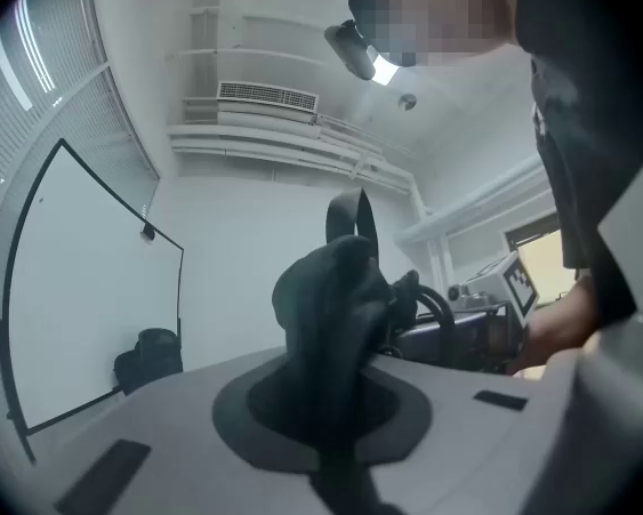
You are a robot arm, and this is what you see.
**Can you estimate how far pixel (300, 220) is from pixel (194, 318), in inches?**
That's roughly 59.1 inches.

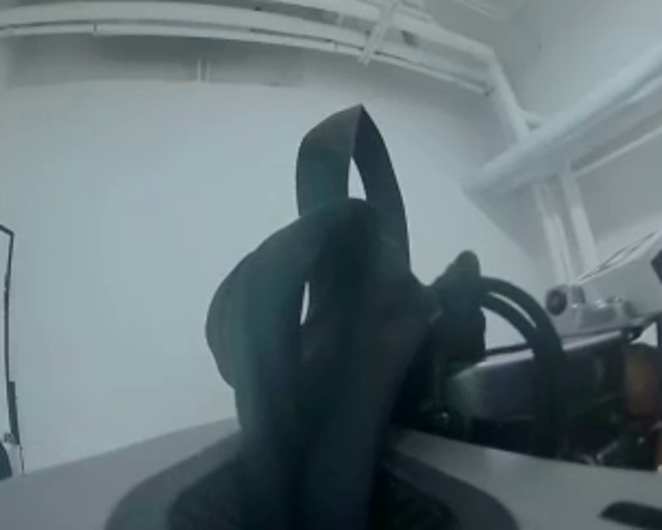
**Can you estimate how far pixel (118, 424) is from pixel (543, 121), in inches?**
That's roughly 110.6 inches.

